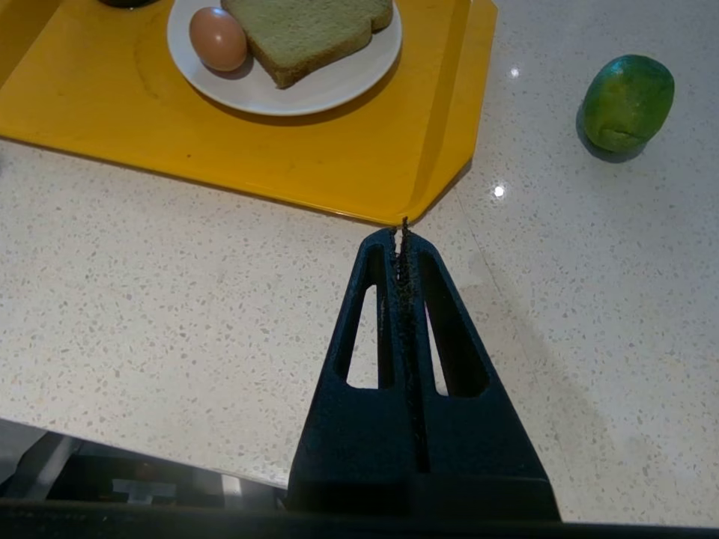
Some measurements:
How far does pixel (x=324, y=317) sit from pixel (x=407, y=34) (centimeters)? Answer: Straight line: 27.7 centimeters.
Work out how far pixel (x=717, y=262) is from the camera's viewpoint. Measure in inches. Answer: Close to 14.6 inches.
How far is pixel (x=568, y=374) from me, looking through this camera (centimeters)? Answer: Approximately 33.0 centimeters.
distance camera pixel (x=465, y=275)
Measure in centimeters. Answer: About 35.2 centimeters.
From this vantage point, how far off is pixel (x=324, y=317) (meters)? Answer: Roughly 0.336 meters from the viewpoint.
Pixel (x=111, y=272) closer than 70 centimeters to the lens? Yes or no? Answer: Yes
